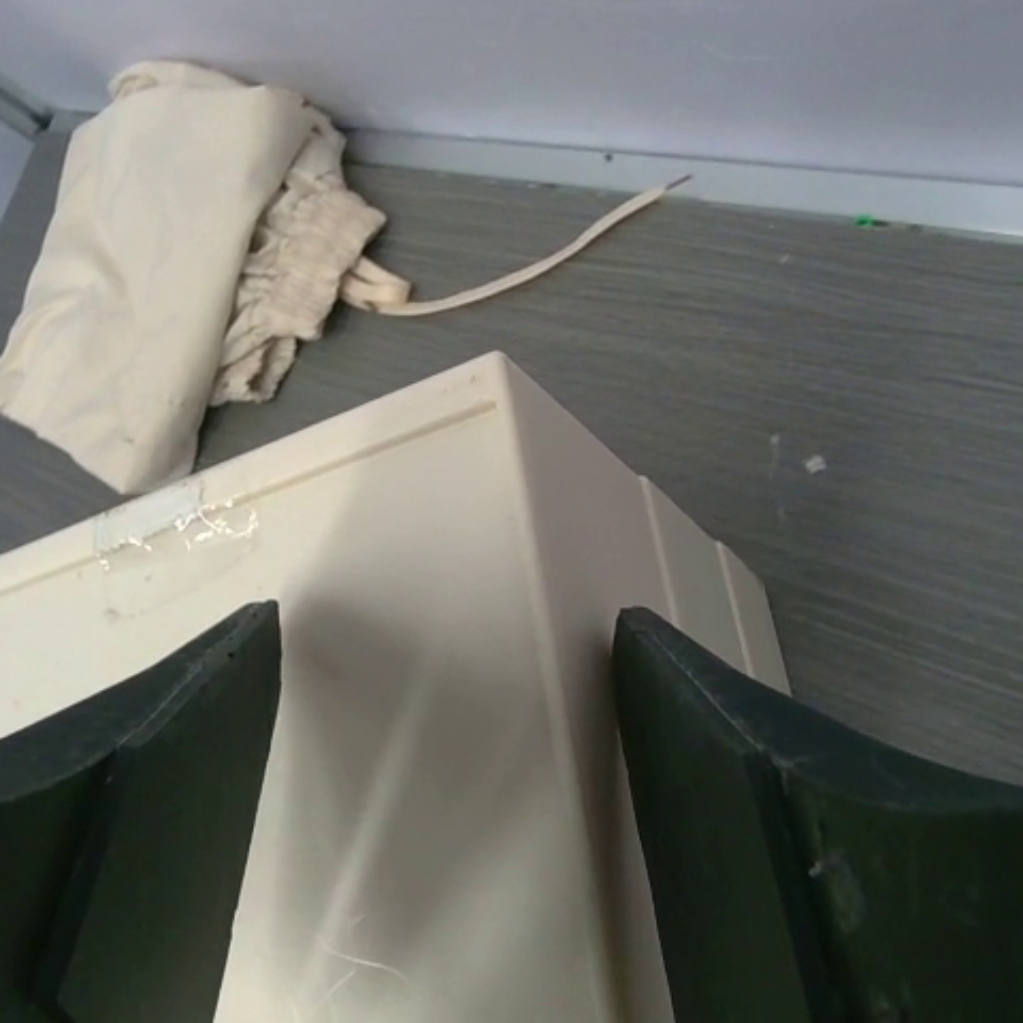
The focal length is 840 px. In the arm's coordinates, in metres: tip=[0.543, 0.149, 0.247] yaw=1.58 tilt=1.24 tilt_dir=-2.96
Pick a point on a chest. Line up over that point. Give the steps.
Chest: pixel (425, 555)
Going straight down, the gripper lands at: (443, 621)
Offset right in the image: about 0.000 m
Offset up in the image: about 0.011 m
Image right, in the arm's axes = (cos(yaw), sin(yaw)) = (cos(1.58), sin(1.58)) = (-0.009, 1.000)
Image up, in the arm's axes = (-sin(yaw), cos(yaw)) = (-1.000, -0.009)
Move = offset right * image right + offset up * image up = 0.000 * (-0.009, 1.000) + 0.011 * (-1.000, -0.009) = (-0.011, 0.000) m
Target = tip + move = (0.543, 0.149) + (-0.011, 0.000) = (0.532, 0.149) m
Distance to move = sqrt((-0.011)^2 + 0.000^2) = 0.011 m
Lined up to begin with (within 0.02 m)? 0.011 < 0.02, so yes
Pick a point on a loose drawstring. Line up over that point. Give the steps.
Loose drawstring: pixel (544, 267)
Going straight down, the gripper lands at: (443, 621)
Offset right in the image: about -0.058 m (measured parallel to the ground, though from here the point appears right of the landing spot)
Offset up in the image: about 0.229 m
Image right, in the arm's axes = (cos(yaw), sin(yaw)) = (cos(1.58), sin(1.58)) = (-0.009, 1.000)
Image up, in the arm's axes = (-sin(yaw), cos(yaw)) = (-1.000, -0.009)
Move = offset right * image right + offset up * image up = -0.058 * (-0.009, 1.000) + 0.229 * (-1.000, -0.009) = (-0.228, -0.060) m
Target = tip + move = (0.543, 0.149) + (-0.228, -0.060) = (0.315, 0.089) m
Distance to move = sqrt((-0.228)^2 + (-0.060)^2) = 0.236 m
Lined up to begin with (within 0.02 m)? 0.236 >= 0.02, so no
